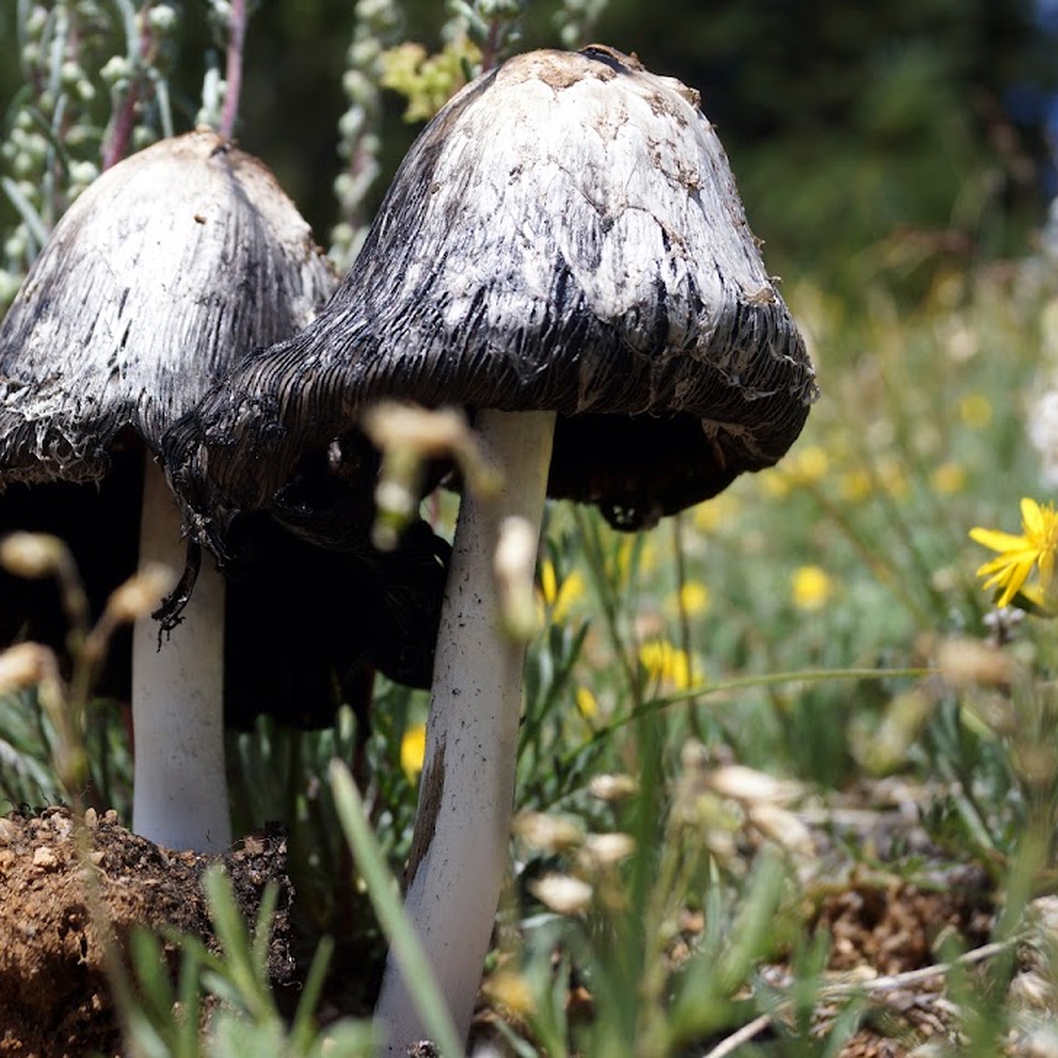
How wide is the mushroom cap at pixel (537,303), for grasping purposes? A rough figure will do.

Around 10 centimetres

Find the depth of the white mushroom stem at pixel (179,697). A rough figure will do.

Around 38 centimetres

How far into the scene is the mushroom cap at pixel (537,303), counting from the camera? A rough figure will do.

Around 31 centimetres

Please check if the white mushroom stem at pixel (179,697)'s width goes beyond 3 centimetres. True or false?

False

